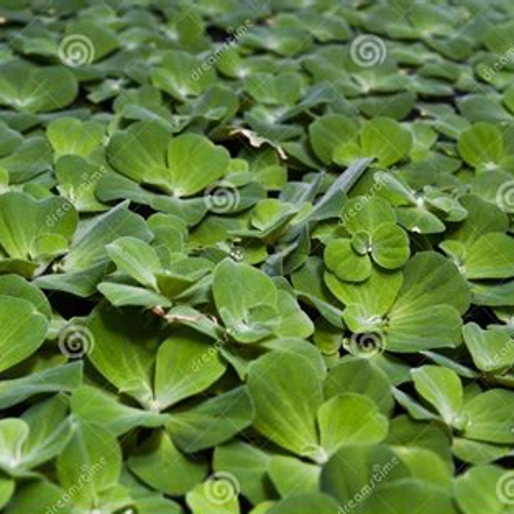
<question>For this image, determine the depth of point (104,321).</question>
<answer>That's 65.5 centimeters.</answer>
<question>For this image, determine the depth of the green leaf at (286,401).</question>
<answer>That's 62.1 centimeters.</answer>
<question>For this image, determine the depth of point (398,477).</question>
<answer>That's 57.9 centimeters.</answer>
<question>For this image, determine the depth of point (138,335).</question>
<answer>That's 65.6 centimeters.</answer>
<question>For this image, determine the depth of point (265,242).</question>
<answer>That's 74.9 centimeters.</answer>
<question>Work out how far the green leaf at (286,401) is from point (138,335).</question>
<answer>7.8 centimeters</answer>
